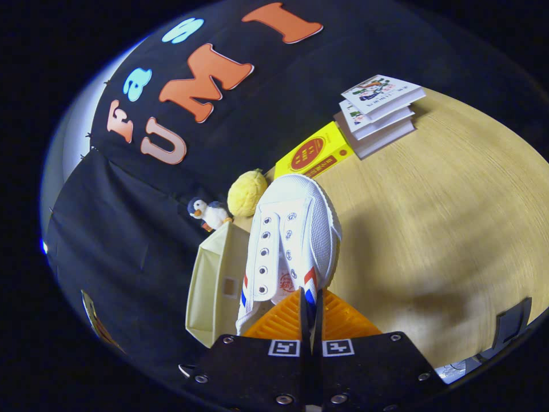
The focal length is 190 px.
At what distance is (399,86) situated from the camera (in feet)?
0.832

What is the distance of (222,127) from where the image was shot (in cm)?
73.8

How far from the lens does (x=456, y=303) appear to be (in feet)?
0.338

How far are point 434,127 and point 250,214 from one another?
2.051ft

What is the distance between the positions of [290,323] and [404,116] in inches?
16.61

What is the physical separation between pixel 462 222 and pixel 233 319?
0.362 m

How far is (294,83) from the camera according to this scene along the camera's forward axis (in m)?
0.544

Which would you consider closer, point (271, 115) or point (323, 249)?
point (323, 249)

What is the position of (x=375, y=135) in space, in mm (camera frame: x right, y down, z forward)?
(206, -176, 331)

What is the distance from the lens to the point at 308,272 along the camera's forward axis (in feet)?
0.404

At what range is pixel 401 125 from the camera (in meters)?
0.292

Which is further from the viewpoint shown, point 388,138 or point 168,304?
point 168,304

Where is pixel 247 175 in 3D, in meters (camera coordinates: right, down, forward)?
(-0.095, -0.119, 0.645)

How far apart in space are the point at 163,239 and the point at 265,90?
3.803 ft

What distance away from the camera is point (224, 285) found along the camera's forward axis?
26.3 cm

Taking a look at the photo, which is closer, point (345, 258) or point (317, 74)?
point (345, 258)

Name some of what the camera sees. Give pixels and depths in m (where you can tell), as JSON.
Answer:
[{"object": "light wooden bench", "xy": [453, 229], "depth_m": 0.154}, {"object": "cream fabric storage box", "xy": [213, 286]}, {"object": "flat yellow box", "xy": [313, 155], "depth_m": 0.479}, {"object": "fluffy yellow ball", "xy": [247, 192], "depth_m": 0.615}, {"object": "small toy penguin", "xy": [209, 213], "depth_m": 0.810}]

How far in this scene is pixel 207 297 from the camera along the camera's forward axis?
405 millimetres
